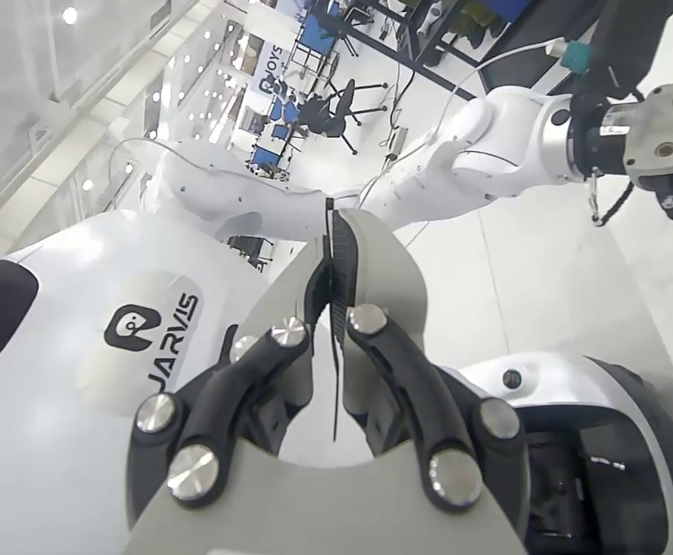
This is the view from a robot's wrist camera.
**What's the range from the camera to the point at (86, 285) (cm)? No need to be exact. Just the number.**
24

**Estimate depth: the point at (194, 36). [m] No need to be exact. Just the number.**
4.88

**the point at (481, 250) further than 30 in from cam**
Yes.

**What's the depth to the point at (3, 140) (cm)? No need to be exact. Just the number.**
340

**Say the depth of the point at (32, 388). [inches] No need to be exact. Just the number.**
8

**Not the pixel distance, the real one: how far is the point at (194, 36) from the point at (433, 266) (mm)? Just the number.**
5440

